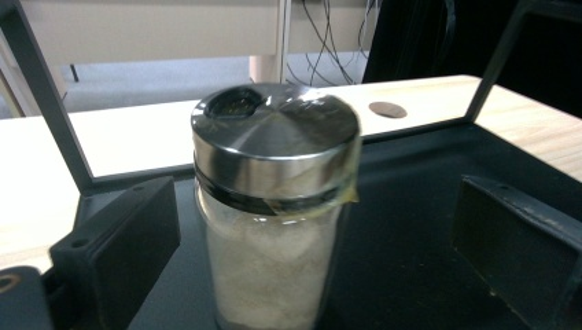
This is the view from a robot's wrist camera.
depth reading for the surface at (533, 241): 69 mm.
foreground pick, the surface at (449, 84) vs the surface at (40, 98): The surface at (40, 98).
distance the surface at (390, 277) to the surface at (380, 264): 11 mm.
lens-to-surface at (113, 249) distance: 65 mm.
